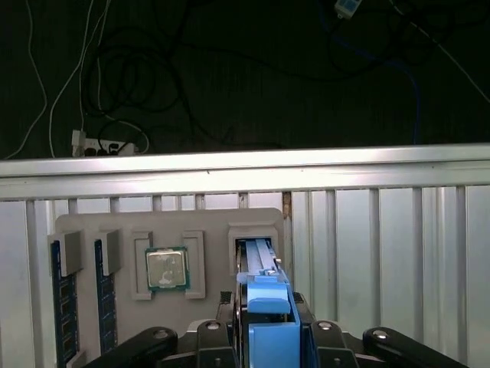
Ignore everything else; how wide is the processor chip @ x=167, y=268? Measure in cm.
Approximately 3.6 centimetres.
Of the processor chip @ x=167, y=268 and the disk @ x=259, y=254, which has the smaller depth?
The disk, I think.
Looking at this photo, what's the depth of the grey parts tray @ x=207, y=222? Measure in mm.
It's 273 millimetres away.
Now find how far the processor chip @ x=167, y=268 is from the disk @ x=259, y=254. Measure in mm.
It's about 107 millimetres.
